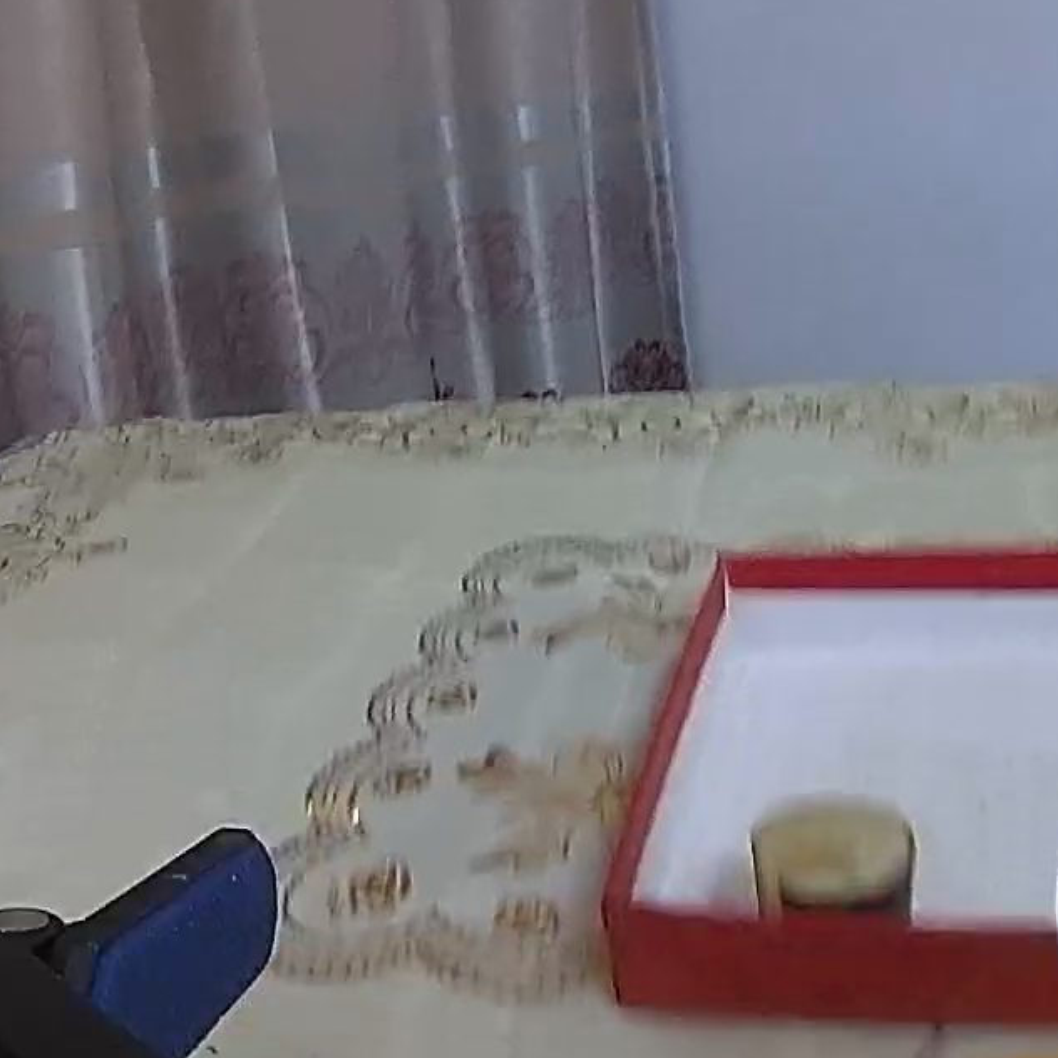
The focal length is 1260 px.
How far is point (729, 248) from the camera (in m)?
1.436
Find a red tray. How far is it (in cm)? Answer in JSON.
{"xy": [990, 968], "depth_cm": 24.2}
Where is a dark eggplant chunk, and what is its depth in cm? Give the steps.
Position in the image: (834, 856)
Opposite edges: (751, 853), (915, 858)
Apparent size = sqrt((915 - 751)^2 + (858 - 853)^2) = 164 px
True size: about 3.5 cm
Depth = focal length * true size / apparent size = 1260 * 3.5 / 164 = 26.9 cm
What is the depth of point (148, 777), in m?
0.375
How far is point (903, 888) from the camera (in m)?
0.256
